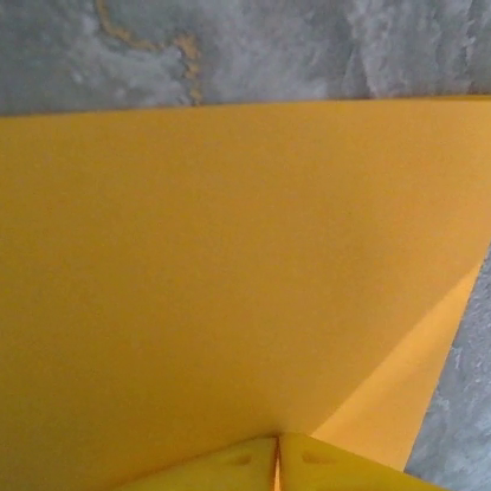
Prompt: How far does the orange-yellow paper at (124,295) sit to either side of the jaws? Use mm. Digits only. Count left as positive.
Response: +18

